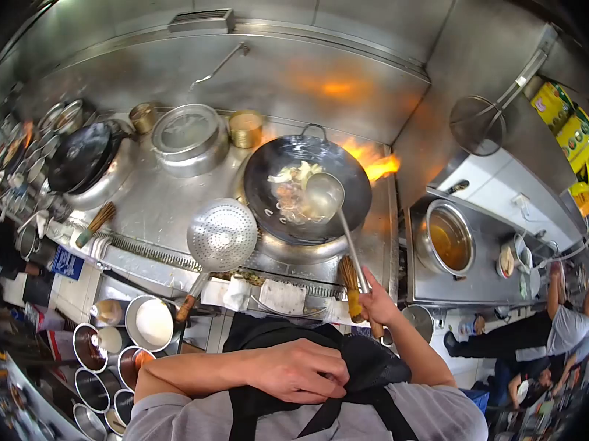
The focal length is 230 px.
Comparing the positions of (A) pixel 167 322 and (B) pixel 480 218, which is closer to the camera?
(A) pixel 167 322

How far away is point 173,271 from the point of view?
704 mm

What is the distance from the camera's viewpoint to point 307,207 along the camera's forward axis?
30.83 inches

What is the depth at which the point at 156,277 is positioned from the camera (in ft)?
2.232

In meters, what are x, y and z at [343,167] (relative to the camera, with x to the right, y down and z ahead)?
(0.189, -0.206, 0.845)

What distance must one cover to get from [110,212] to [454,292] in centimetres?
156.3

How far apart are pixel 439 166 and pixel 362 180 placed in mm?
315

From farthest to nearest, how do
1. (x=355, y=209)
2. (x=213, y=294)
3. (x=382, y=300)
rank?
(x=355, y=209)
(x=213, y=294)
(x=382, y=300)

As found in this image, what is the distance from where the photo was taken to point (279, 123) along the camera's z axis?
3.565 ft

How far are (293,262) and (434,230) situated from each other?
0.576 m

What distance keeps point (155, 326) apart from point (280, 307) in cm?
40.7

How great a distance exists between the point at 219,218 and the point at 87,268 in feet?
5.582

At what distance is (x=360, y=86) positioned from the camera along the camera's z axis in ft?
2.873

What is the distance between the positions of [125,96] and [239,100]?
0.708m

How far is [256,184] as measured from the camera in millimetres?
751

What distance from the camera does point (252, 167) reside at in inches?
29.81

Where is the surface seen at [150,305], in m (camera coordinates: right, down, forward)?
(-0.439, 0.263, 0.555)

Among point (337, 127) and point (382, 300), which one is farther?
point (337, 127)

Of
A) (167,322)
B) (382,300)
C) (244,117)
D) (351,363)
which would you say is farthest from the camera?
(244,117)

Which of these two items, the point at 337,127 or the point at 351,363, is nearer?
the point at 351,363

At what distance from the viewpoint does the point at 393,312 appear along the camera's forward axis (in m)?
0.441

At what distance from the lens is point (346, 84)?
34.94 inches

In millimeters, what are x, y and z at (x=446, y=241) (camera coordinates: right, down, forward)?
(617, 84, 763)
